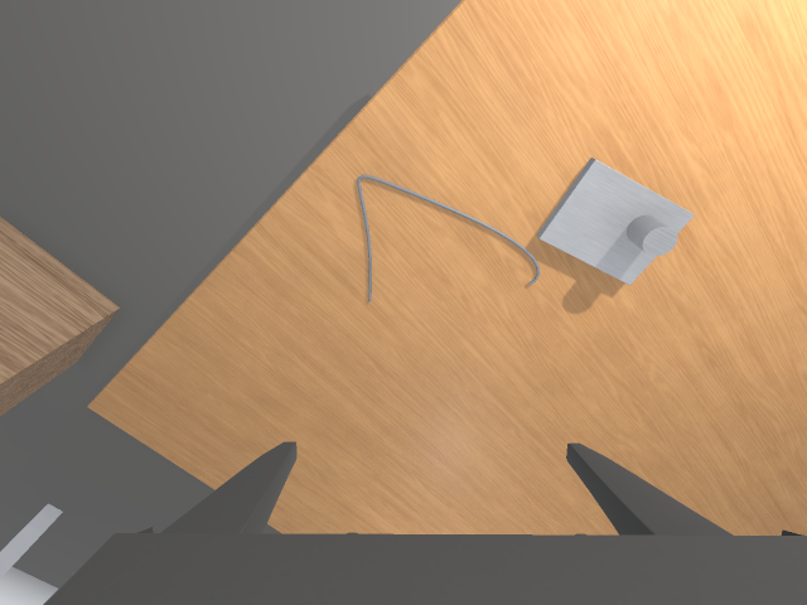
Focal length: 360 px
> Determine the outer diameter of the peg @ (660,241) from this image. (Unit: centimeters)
2.9 cm
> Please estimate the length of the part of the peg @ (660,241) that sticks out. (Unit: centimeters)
3.7 cm
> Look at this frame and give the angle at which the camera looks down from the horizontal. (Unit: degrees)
60°
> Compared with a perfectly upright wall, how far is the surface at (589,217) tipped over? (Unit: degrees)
90°
